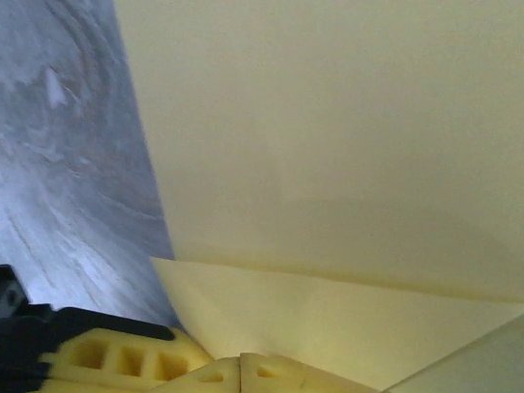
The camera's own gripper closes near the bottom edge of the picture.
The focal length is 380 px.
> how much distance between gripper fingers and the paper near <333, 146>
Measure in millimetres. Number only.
59
